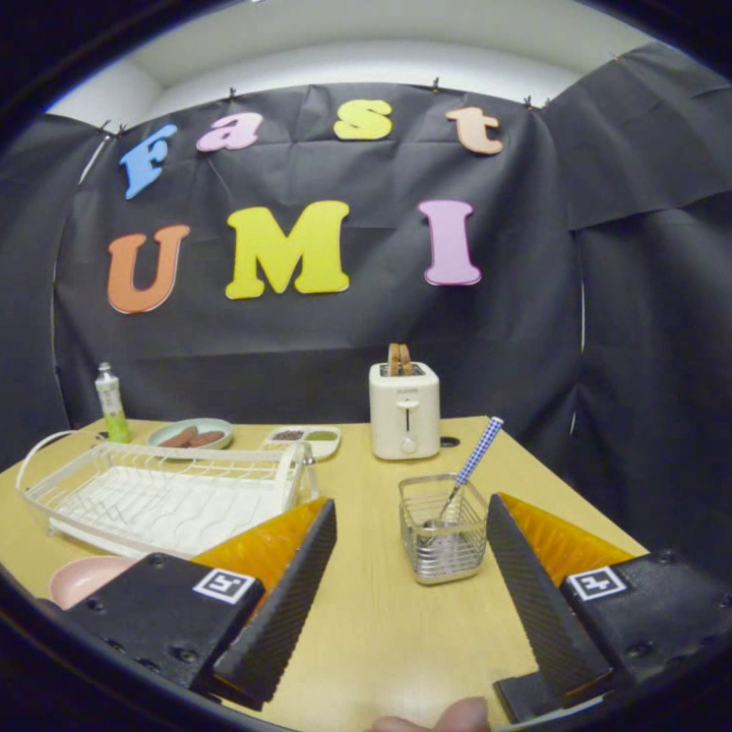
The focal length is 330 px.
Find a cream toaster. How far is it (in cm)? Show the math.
Pixel: (401, 394)
Edge pixels: (370, 412), (438, 409)
Span in the image = √((438 - 370)² + (412 - 409)²) = 68 px
Actual span ≈ 11.5 cm
Depth = focal length × actual span / span in the image = 330 × 11.5 / 68 = 55.8 cm
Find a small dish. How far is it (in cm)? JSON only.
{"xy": [319, 435], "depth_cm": 65.6}
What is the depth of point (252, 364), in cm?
80.8
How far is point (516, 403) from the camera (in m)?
0.95
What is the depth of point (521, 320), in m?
0.92
